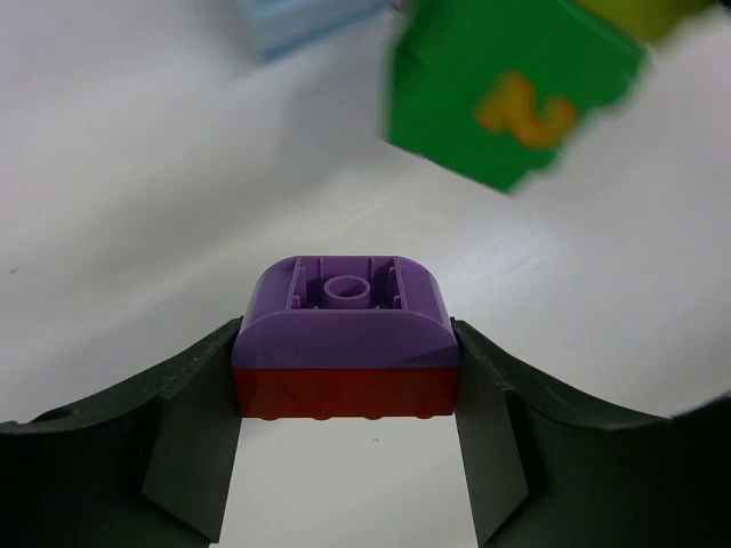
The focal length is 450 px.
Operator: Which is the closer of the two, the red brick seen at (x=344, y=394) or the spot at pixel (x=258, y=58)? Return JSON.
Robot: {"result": "red brick seen at (x=344, y=394)"}
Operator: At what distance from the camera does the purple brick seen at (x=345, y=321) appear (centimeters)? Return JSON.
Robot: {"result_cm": 11.6}
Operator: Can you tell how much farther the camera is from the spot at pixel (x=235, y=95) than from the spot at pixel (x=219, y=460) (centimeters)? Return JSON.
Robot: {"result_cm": 11.9}
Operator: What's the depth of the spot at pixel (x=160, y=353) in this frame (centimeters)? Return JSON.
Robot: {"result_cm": 25.3}
